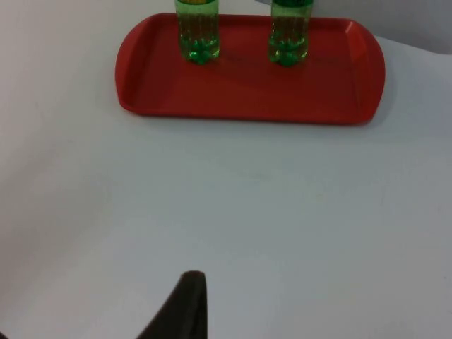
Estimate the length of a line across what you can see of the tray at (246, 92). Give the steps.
Real size: about 38.5 cm
Edges: (116, 63), (385, 73)
Size in pixels = sqrt((385 - 116)^2 + (73 - 63)^2) = 269 px
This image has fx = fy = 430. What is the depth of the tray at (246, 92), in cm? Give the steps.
Depth = focal length * real size / size in pixels = 430 * 38.5 / 269 = 61.5 cm
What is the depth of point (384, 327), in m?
0.398
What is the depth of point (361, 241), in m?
0.459
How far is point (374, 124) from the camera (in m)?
0.576
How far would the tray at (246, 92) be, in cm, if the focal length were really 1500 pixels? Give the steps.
Depth = focal length * real size / size in pixels = 1500 * 38.5 / 269 = 214.7 cm
